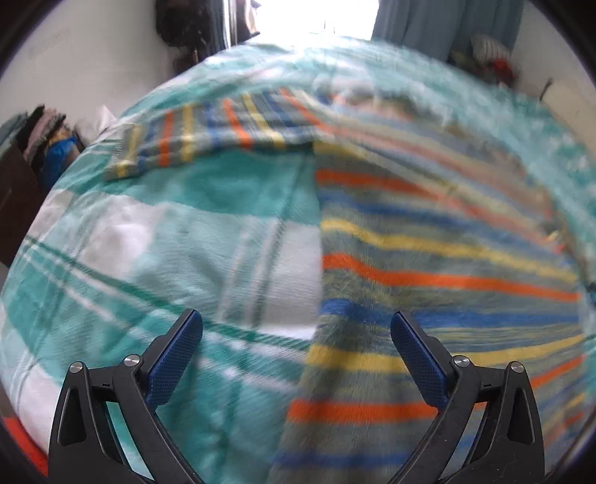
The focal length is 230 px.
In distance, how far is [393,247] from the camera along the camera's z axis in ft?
0.43

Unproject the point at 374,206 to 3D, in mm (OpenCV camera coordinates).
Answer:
(52, -27, 146)

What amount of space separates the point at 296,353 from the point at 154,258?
0.330 feet

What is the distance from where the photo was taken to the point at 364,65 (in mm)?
405

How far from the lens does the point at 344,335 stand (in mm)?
100

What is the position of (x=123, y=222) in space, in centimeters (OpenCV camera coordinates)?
(-13.4, -2.0, 14.2)

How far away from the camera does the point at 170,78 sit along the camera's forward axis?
1.41 meters

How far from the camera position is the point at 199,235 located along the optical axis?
14.0 cm

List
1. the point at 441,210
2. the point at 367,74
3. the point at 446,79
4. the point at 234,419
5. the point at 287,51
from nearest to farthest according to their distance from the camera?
the point at 234,419 → the point at 441,210 → the point at 367,74 → the point at 287,51 → the point at 446,79

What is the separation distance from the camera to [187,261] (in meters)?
0.13

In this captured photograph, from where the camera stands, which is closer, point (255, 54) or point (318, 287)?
point (318, 287)

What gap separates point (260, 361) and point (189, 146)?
0.19 meters

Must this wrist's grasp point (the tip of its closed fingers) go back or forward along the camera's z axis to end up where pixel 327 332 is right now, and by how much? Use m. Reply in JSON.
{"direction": "back", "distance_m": 0.030}

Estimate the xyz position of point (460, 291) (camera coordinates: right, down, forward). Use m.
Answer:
(0.099, 0.026, 0.111)

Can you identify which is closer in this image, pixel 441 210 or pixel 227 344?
pixel 227 344

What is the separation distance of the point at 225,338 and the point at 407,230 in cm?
12.6

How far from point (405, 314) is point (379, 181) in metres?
0.10

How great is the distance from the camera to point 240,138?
18.4 cm

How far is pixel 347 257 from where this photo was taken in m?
0.12

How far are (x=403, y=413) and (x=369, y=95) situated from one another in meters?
0.35

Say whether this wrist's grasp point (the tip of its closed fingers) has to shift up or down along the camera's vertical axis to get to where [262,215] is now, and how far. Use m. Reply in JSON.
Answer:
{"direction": "up", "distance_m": 0.056}

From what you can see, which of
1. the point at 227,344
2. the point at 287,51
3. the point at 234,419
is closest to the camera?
the point at 234,419

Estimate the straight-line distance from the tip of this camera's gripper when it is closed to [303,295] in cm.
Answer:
2.1

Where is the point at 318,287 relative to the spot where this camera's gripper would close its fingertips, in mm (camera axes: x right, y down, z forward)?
(12, -15, -14)

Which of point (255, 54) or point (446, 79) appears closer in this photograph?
point (255, 54)

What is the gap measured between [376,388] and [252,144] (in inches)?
7.77

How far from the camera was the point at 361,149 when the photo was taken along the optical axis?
0.561 feet
